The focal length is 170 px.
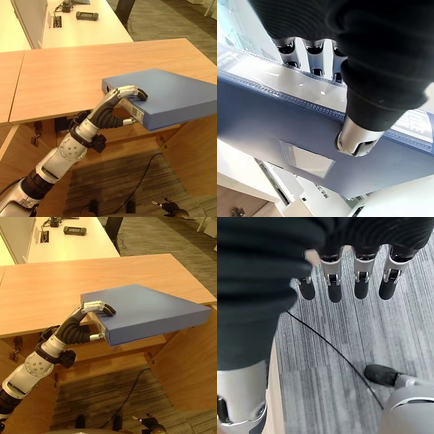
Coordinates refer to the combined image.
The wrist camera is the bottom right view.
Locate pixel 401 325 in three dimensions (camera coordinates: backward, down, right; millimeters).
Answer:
(-602, 0, 265)

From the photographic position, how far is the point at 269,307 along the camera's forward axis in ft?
0.200

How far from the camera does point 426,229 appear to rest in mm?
84

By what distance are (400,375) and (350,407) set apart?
20.2 centimetres

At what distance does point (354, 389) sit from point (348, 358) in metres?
0.107

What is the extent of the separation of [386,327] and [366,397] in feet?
0.830

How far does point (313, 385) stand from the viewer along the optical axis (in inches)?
24.21

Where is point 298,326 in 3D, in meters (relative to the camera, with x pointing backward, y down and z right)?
(-0.672, 0.005, -0.105)

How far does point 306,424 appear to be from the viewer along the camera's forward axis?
591 mm

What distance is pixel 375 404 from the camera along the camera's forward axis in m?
0.566

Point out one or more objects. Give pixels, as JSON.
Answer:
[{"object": "carpet", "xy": [407, 333]}]

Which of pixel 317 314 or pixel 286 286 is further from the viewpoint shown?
pixel 317 314

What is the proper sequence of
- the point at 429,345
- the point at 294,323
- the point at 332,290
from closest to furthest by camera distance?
the point at 332,290, the point at 429,345, the point at 294,323

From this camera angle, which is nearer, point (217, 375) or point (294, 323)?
point (217, 375)

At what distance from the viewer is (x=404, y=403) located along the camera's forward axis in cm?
19.8

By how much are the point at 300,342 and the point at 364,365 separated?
0.252 metres

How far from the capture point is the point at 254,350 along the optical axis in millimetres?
68

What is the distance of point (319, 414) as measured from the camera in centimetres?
59.1
